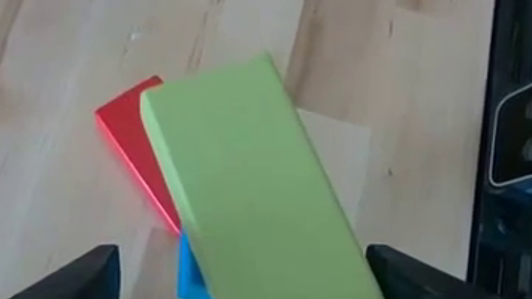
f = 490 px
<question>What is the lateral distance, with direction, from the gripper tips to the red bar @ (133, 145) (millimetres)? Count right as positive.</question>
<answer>-38</answer>
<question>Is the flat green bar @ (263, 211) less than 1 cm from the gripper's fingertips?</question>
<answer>Nope.</answer>
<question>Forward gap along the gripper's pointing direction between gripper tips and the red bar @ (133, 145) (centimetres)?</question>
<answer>8.7</answer>
